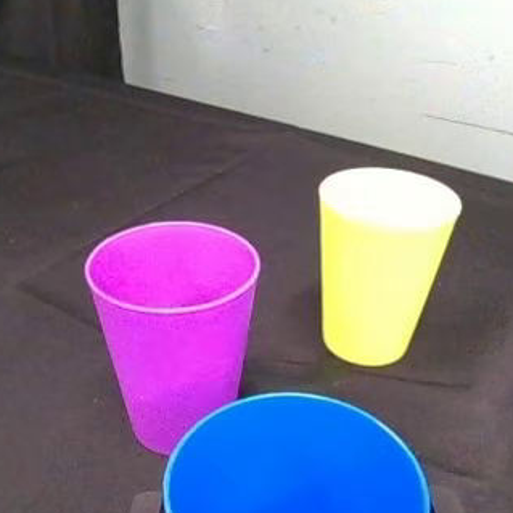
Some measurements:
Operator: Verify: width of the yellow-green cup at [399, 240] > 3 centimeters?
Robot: Yes
